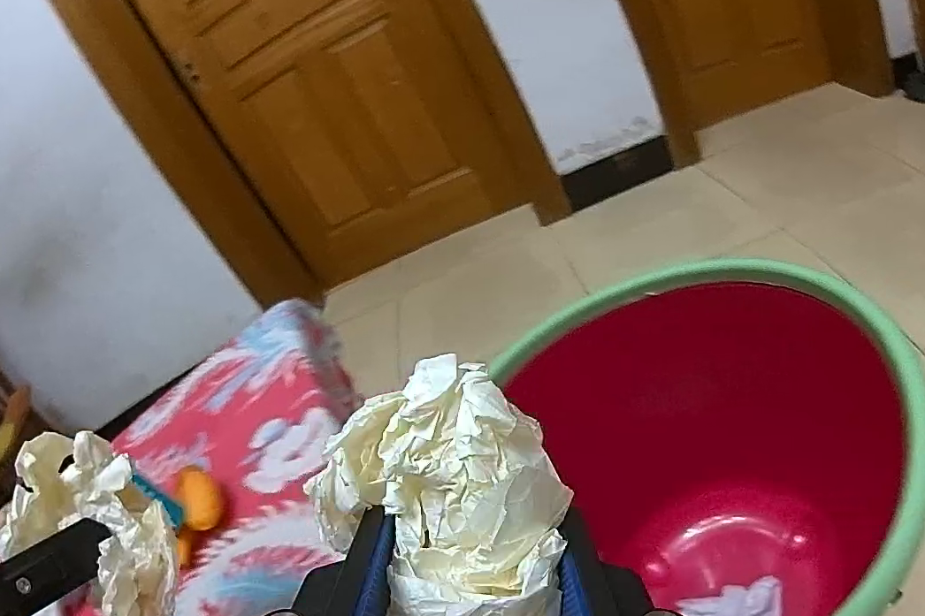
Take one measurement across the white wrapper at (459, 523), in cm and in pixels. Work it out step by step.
Real size ≈ 4.1 cm
Edges: (391, 588), (541, 445)
Size in the image = √((541 - 391)² + (588 - 445)²) = 207 px
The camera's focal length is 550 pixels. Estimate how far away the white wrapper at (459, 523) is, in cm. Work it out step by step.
Depth = focal length · real size / size in the image = 550 · 4.1 / 207 = 10.9 cm
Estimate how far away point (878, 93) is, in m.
1.316
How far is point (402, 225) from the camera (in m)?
1.765
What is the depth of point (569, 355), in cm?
33.2
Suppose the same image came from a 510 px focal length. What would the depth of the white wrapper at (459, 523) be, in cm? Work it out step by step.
Depth = focal length · real size / size in the image = 510 · 4.1 / 207 = 10.1 cm
